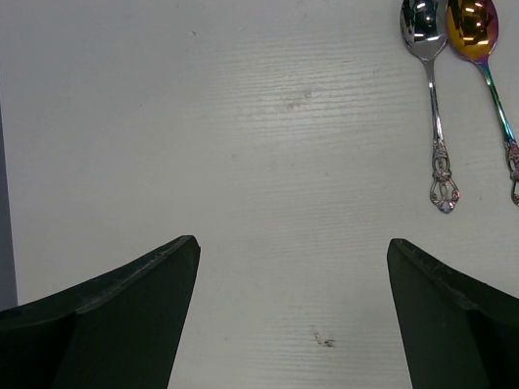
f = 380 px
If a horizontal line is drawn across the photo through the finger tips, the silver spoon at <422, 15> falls above it.
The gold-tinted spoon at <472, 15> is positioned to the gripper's right.
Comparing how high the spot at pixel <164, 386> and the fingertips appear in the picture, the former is lower.
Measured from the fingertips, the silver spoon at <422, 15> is 19.7 cm away.
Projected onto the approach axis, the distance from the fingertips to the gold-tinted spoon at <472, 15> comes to 17.4 cm.
